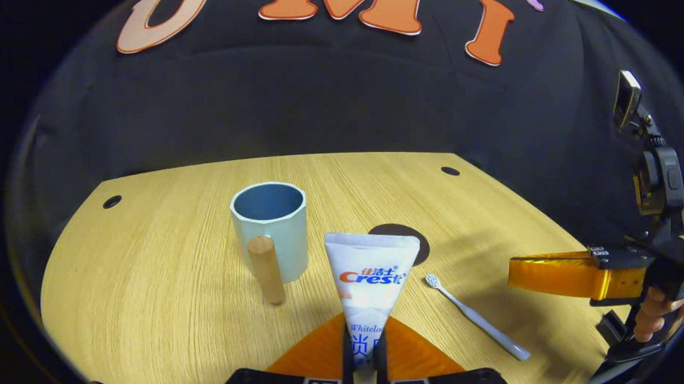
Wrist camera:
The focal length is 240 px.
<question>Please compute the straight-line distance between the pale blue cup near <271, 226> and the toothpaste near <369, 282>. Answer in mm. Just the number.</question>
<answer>119</answer>
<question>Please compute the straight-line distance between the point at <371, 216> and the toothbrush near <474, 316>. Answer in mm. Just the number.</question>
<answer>237</answer>
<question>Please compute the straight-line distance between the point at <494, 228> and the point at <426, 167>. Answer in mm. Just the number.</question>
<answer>278</answer>
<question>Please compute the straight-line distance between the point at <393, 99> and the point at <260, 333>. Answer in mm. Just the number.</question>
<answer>587</answer>
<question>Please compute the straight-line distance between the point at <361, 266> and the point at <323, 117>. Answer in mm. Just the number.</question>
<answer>494</answer>
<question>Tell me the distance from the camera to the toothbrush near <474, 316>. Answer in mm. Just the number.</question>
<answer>207</answer>
